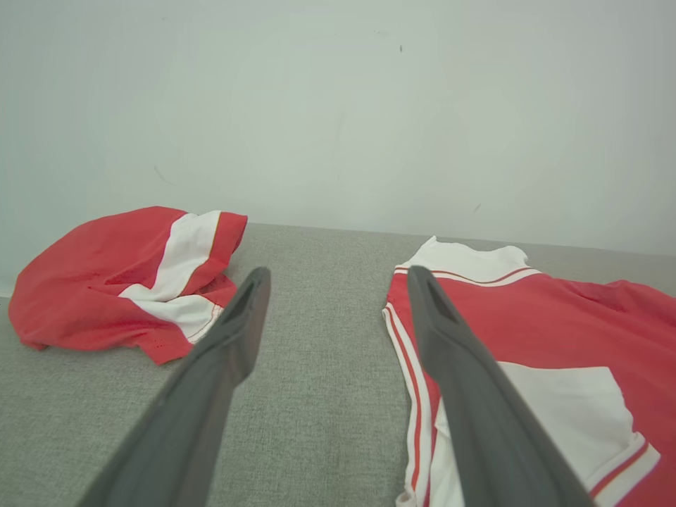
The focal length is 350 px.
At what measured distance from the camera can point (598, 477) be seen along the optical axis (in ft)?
0.602

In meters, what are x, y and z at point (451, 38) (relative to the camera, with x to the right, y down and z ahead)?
(0.174, -0.330, 0.530)

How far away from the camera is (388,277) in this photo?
0.363 m

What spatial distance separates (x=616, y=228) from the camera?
661 millimetres

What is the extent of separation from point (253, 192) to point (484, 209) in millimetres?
428

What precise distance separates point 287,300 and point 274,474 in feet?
0.501

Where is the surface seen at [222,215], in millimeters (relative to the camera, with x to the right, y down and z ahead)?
(-107, -36, 316)

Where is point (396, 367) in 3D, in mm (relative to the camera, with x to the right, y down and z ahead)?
(44, 86, 252)

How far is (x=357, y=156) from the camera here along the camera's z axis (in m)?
0.598

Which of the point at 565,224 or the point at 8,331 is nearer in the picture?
the point at 8,331

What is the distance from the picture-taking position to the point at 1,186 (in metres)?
0.604

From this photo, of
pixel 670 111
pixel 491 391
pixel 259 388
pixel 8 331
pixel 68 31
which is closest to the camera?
pixel 491 391

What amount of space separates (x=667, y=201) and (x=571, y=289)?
0.520m

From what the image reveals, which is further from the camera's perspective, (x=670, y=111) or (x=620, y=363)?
(x=670, y=111)

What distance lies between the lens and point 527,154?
60.2 centimetres

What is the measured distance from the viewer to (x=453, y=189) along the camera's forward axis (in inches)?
24.65

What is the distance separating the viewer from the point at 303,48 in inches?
20.93

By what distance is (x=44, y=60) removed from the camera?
52.6 centimetres

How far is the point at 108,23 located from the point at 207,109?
0.604ft

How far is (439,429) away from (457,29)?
565mm

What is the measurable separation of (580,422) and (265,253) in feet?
1.043

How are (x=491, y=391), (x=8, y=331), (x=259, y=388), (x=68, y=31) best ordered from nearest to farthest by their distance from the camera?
1. (x=491, y=391)
2. (x=259, y=388)
3. (x=8, y=331)
4. (x=68, y=31)

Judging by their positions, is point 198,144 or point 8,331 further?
point 198,144
